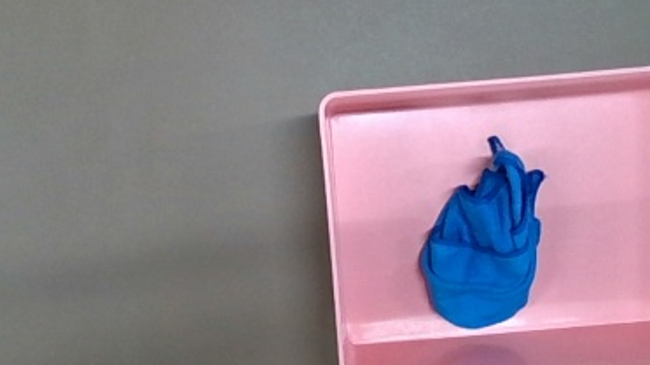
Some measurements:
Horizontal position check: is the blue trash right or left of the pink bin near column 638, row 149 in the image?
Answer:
left
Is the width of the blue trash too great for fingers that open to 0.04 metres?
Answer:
yes
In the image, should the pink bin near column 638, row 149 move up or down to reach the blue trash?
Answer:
down
